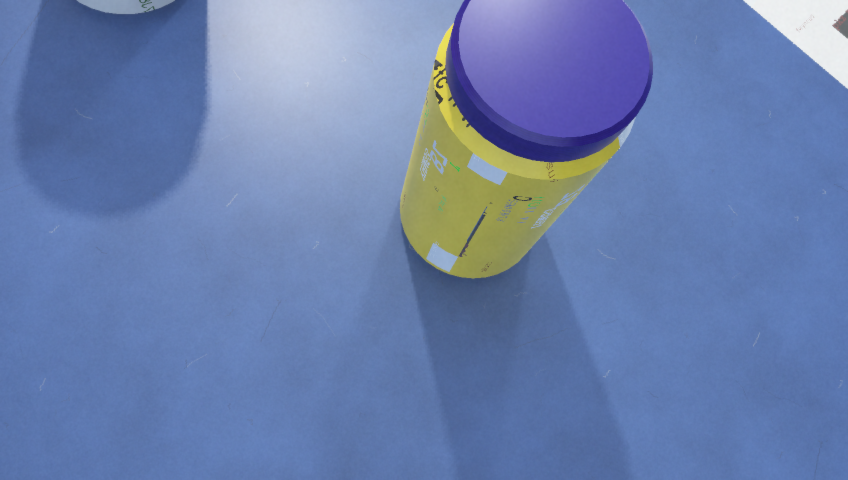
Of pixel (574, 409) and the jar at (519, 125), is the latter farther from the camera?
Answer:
no
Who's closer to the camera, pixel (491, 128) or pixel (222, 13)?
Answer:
pixel (491, 128)
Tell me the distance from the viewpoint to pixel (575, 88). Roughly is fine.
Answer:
21 cm
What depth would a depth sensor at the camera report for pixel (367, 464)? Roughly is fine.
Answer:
31 cm
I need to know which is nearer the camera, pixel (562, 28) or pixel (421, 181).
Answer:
pixel (562, 28)
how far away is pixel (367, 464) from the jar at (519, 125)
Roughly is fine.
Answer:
17 cm
